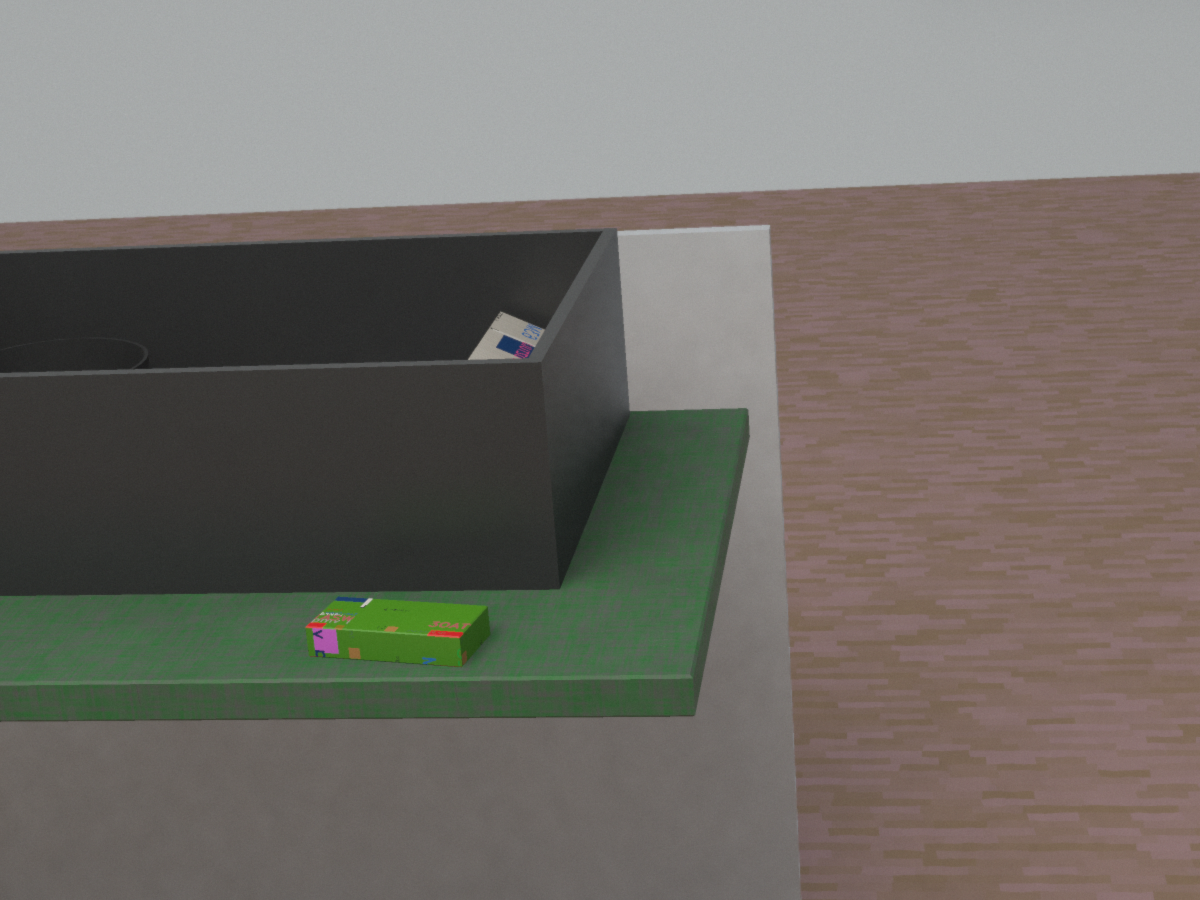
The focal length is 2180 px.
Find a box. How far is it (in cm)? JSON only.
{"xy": [398, 631], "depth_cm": 145.1}
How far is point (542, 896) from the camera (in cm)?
239.6
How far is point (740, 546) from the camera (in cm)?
223.1
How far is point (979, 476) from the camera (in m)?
3.818
